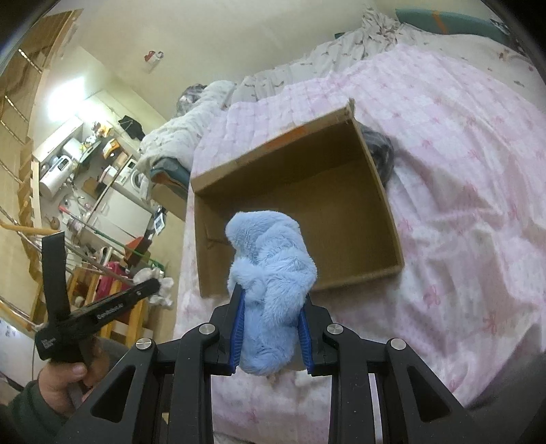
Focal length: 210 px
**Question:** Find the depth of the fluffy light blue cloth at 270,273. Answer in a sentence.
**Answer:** From where the picture was taken, the fluffy light blue cloth at 270,273 is about 11 centimetres away.

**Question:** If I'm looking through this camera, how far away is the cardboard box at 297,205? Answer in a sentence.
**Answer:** Measured from the camera, the cardboard box at 297,205 is 35 centimetres away.

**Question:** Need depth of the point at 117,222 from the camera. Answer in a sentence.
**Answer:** The point at 117,222 has a depth from the camera of 213 centimetres.

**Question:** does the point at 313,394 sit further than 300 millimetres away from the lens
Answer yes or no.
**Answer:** No

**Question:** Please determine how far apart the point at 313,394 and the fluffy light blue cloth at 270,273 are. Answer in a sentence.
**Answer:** Measured in 3D, the distance from the point at 313,394 to the fluffy light blue cloth at 270,273 is 21 centimetres.

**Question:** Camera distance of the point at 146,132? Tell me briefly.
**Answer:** The depth of the point at 146,132 is 269 centimetres.

